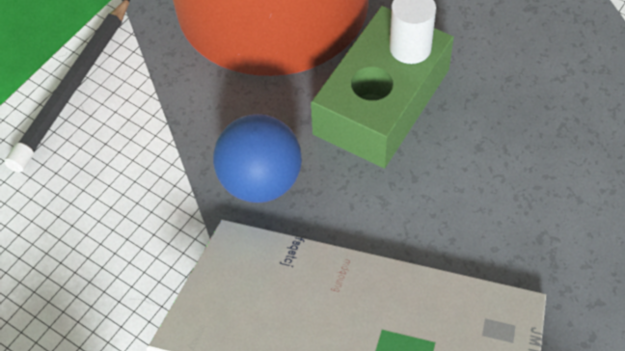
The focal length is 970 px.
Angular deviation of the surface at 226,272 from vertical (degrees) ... 66°
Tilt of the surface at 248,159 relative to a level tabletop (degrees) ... 35°
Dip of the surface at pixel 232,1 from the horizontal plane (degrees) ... 89°
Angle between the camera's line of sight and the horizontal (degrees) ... 58°
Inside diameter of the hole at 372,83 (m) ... 0.021 meters
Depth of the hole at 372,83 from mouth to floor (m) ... 0.023 meters
